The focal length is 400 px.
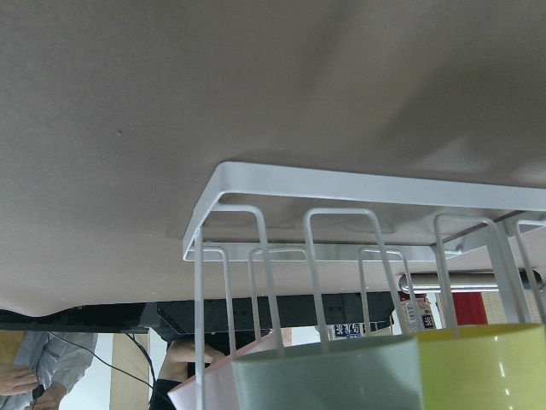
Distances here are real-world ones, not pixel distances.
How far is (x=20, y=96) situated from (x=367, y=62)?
10.6 centimetres

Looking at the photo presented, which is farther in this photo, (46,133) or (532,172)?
(532,172)

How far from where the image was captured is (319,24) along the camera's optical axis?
10.2 centimetres

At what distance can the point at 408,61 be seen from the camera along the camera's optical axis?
11.9 centimetres

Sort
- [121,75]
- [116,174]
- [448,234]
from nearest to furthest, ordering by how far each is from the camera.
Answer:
1. [121,75]
2. [116,174]
3. [448,234]

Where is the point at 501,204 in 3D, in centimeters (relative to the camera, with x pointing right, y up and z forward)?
(12.4, 0.2, 21.6)

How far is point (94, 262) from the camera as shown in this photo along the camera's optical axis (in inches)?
12.85

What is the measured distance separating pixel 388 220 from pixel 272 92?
16.9 centimetres

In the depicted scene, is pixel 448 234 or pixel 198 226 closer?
pixel 198 226

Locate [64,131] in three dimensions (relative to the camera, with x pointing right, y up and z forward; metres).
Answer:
(-0.074, 0.027, 0.141)

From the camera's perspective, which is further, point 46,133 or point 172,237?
point 172,237

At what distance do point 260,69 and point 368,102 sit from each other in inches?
1.64

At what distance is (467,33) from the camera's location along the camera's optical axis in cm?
10.9

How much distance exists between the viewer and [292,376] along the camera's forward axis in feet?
0.429

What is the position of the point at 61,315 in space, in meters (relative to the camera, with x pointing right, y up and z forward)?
(-0.311, -0.159, 0.583)

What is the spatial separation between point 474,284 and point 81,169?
0.496 meters

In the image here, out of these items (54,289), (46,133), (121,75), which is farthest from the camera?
(54,289)

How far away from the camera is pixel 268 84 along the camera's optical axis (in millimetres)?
124

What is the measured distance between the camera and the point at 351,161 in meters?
0.180

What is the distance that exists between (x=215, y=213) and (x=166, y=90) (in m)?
0.118

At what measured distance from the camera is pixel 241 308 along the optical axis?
60.4cm

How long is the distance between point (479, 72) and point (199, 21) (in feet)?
0.289

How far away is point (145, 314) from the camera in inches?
23.62
